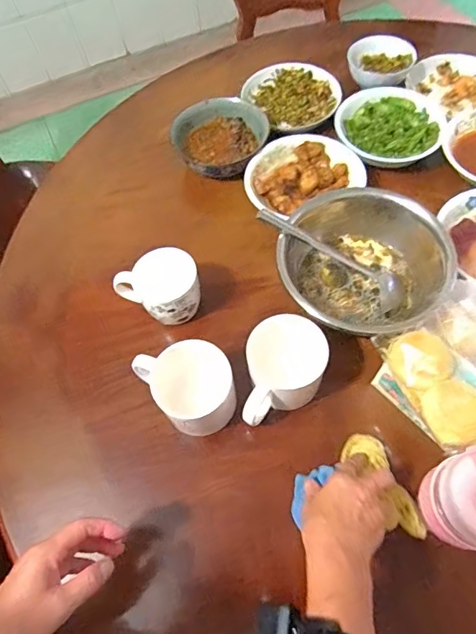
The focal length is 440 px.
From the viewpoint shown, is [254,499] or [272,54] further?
[272,54]

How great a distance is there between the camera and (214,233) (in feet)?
2.35

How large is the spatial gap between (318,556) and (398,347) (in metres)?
0.24

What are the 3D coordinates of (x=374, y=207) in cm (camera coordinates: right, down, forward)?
(18.9, -15.2, 61.5)

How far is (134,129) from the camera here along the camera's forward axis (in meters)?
0.85

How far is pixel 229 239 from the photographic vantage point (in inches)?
27.67

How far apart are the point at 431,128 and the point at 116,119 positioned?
1.886 feet

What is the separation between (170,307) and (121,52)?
7.717 ft

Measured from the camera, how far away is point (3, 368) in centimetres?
60.6

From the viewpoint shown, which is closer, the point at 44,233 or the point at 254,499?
the point at 254,499

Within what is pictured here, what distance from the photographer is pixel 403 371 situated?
1.629 ft

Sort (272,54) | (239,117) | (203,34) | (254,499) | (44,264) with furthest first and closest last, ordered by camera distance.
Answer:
(203,34), (272,54), (239,117), (44,264), (254,499)

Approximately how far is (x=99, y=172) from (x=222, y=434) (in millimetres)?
528

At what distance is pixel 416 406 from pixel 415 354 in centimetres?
5.7

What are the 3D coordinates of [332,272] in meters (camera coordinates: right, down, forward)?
(0.136, -0.063, 0.637)

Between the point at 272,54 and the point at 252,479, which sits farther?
the point at 272,54

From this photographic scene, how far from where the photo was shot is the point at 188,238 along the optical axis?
0.72 m

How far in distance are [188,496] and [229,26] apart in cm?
243.8

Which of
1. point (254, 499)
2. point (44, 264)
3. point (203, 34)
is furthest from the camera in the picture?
point (203, 34)

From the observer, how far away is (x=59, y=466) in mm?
554

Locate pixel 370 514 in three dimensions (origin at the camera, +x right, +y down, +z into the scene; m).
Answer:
(0.124, 0.185, 0.416)

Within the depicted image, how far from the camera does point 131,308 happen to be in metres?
0.65

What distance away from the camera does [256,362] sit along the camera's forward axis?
511mm
